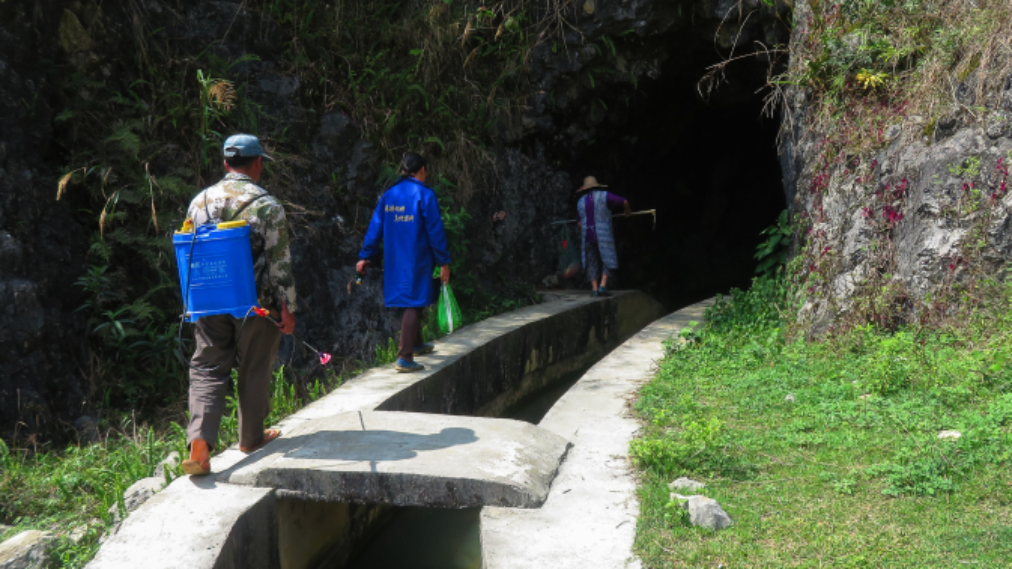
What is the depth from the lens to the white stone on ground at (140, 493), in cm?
453.1
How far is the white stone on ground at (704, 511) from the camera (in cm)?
353.3
